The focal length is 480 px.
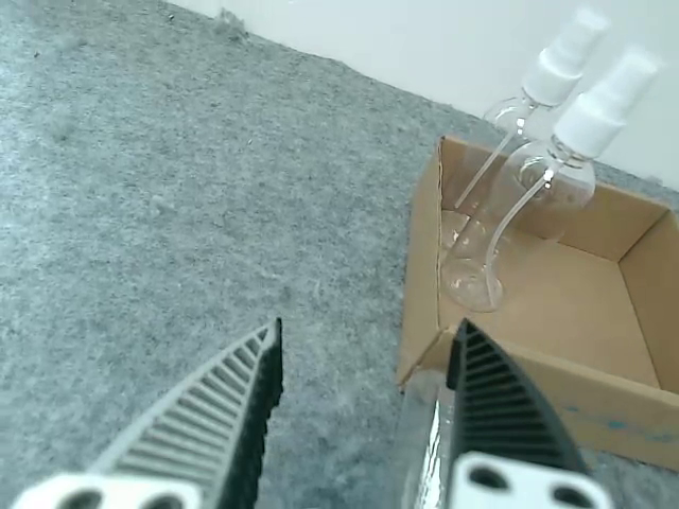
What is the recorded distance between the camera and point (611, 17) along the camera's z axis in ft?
1.270

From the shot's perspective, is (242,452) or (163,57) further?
(163,57)

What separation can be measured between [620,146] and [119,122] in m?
0.434

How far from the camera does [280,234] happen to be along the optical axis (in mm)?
286

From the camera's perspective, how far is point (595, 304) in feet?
1.018

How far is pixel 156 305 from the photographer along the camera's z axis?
0.759 feet

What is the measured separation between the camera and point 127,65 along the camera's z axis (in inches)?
15.11

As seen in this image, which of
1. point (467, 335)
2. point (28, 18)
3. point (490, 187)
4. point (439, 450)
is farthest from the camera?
point (28, 18)

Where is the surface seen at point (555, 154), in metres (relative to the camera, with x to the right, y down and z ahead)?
(0.098, -0.047, 0.217)

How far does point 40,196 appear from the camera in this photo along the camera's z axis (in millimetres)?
264

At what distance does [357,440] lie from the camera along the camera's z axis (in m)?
0.209

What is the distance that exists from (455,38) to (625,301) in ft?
0.871

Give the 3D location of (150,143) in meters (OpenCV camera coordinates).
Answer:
(-0.125, -0.076, 0.320)

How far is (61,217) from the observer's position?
25.6 centimetres

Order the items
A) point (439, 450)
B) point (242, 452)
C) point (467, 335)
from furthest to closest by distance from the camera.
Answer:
1. point (439, 450)
2. point (467, 335)
3. point (242, 452)

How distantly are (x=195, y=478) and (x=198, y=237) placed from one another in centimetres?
20.7

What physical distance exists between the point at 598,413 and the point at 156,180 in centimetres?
26.5

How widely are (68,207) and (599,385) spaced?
272mm

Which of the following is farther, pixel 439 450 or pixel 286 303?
pixel 286 303

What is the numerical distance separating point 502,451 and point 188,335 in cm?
17.1

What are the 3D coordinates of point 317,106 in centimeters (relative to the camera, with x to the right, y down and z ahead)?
(-1.7, -12.8, 40.5)

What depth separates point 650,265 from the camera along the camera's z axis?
318mm

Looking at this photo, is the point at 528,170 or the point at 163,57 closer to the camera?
the point at 528,170
